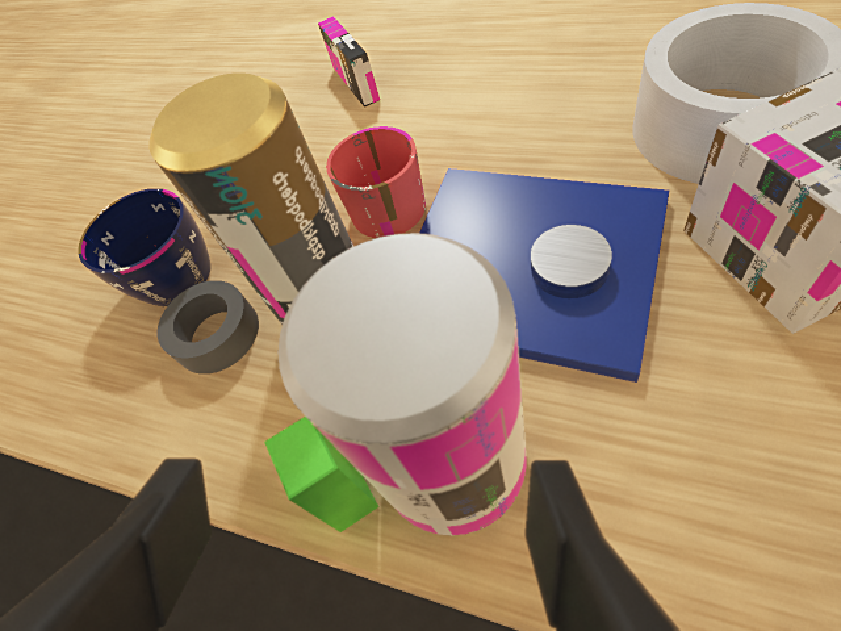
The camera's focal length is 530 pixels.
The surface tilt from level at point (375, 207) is 87°.
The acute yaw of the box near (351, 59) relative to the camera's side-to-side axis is 63°.
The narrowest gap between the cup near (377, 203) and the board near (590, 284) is 6 mm.
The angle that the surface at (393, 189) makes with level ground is 88°.
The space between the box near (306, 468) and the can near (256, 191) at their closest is 62 mm.
